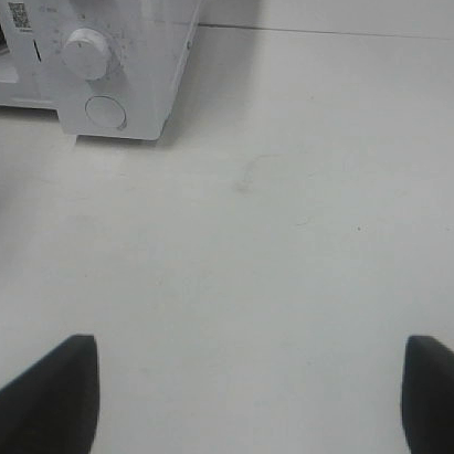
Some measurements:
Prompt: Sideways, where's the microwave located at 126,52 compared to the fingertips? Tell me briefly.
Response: That's 3.8 in left.

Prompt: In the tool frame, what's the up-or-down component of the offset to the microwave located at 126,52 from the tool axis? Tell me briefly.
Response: A correction of 1.8 in up.

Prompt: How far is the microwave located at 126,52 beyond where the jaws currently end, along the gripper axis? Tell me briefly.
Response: 14.9 in or so.

